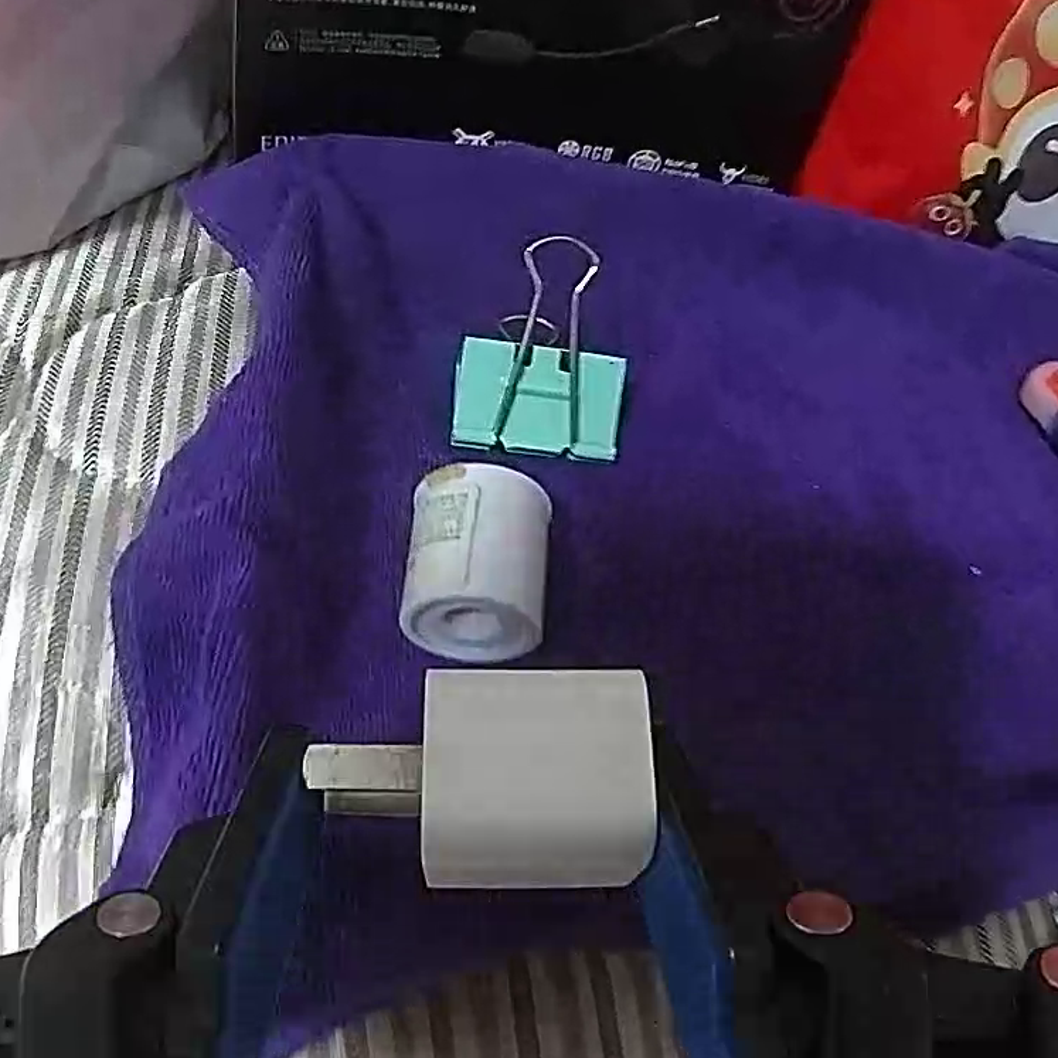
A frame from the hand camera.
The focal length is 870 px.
(1) If both were identical tools, which would look smaller to this wrist camera, the green binder clip or the white cube charger?
Solution: the green binder clip
(2) Which wording, closer to or farther from, turns 'the white cube charger is ___ the lens than the white tape roll' into a correct statement?
Solution: closer to
(3) If you spun the picture half a turn, which of the green binder clip or the white cube charger would sit higher in the frame?
Solution: the white cube charger
